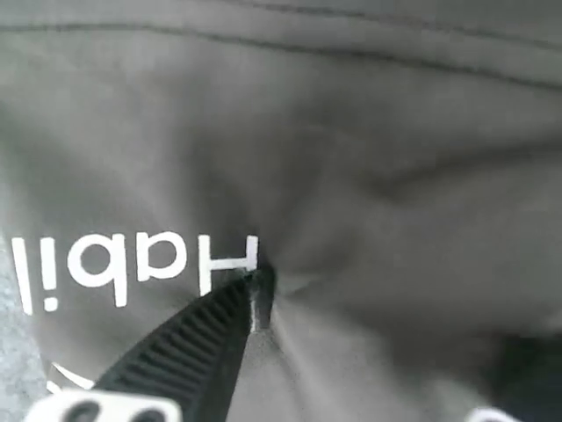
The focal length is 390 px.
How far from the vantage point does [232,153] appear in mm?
112

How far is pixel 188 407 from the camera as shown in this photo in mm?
79

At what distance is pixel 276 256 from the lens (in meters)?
0.122

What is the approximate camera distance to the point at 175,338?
3.73 inches

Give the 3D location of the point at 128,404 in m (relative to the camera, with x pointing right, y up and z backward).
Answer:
(-0.030, -0.036, -0.073)

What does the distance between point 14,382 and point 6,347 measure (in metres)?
0.015

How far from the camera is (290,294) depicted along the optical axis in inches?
4.89

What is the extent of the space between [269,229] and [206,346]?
39mm

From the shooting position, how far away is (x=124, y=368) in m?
0.083

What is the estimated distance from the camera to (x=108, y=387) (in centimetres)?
7.9

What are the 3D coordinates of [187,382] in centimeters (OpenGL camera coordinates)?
(-2.2, -3.6, -8.4)

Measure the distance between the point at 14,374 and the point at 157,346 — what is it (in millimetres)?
89

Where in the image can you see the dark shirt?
(351, 132)

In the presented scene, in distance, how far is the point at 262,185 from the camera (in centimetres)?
11.6
